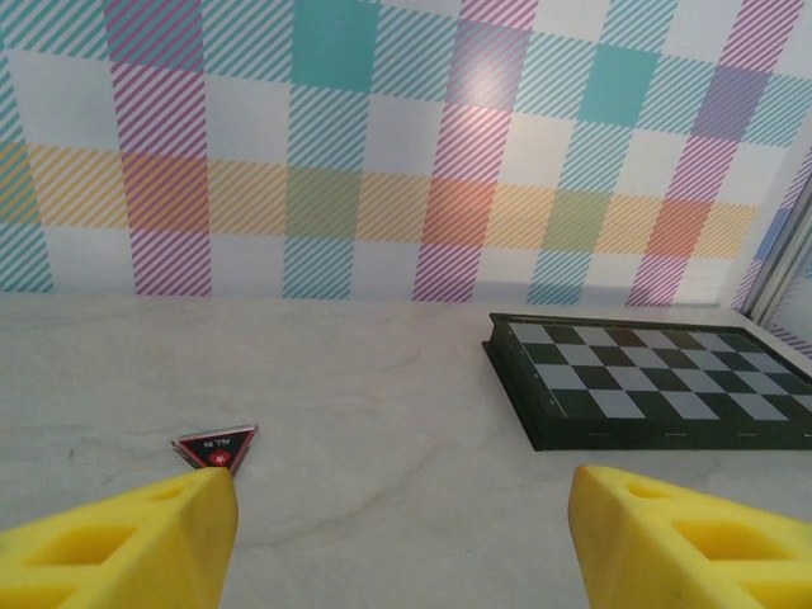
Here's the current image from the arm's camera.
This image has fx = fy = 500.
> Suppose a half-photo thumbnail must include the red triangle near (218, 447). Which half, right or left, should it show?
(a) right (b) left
(b) left
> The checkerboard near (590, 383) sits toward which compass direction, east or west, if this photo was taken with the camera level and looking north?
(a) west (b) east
(b) east
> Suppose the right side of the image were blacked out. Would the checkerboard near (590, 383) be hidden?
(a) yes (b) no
(a) yes
